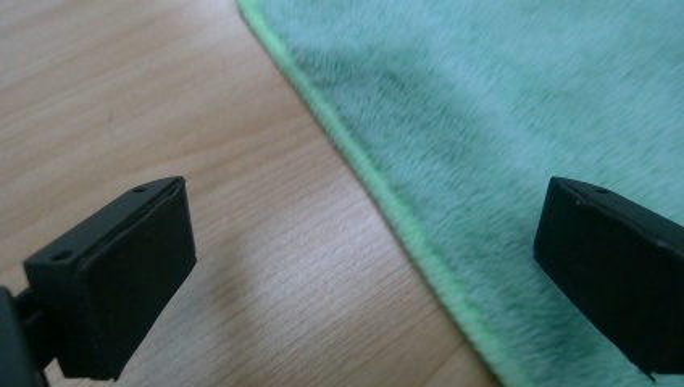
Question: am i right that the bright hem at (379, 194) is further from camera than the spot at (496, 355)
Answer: yes

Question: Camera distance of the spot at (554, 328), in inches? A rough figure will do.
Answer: 3 inches

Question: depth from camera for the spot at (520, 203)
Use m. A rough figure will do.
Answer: 0.10 meters

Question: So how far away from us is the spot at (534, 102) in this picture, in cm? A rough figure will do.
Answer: 13 centimeters

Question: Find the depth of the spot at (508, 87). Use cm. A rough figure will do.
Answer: 13 centimeters

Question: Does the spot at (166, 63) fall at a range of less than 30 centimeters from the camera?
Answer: yes

